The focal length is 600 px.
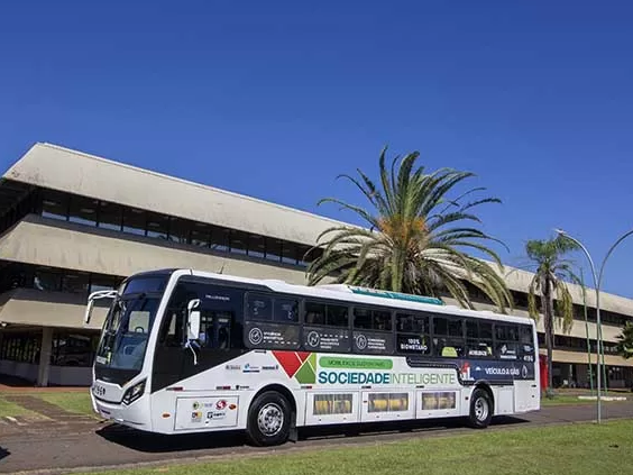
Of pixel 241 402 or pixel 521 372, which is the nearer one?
pixel 241 402

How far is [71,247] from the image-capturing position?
27.0 meters

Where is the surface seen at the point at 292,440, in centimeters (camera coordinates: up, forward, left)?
(-446, 1298, 54)

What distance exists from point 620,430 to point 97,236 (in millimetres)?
22706

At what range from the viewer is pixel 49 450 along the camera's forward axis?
34.4ft

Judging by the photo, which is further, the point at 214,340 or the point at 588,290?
the point at 588,290

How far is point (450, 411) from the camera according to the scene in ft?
54.3

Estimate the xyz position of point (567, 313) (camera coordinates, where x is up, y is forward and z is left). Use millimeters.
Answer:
(-5704, 45771, -18477)

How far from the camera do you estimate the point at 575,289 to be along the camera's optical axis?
61888mm

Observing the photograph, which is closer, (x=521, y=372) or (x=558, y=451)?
(x=558, y=451)

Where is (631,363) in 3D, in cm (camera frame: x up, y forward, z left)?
(-1357, 6669, -3361)

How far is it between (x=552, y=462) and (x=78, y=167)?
24468 millimetres

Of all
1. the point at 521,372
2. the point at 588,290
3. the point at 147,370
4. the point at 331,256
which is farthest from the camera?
the point at 588,290

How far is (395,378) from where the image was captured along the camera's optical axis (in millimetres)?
15118

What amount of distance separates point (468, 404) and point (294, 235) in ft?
65.8

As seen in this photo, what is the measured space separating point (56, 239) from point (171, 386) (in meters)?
18.7

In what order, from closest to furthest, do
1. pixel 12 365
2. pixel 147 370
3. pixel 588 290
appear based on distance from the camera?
pixel 147 370
pixel 12 365
pixel 588 290

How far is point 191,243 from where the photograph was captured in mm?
31936

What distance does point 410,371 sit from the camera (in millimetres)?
15515

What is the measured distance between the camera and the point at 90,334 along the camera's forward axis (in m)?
28.8

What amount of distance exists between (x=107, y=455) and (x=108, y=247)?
19392 mm

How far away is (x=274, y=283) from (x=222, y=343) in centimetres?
206

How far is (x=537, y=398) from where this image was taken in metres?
19.9
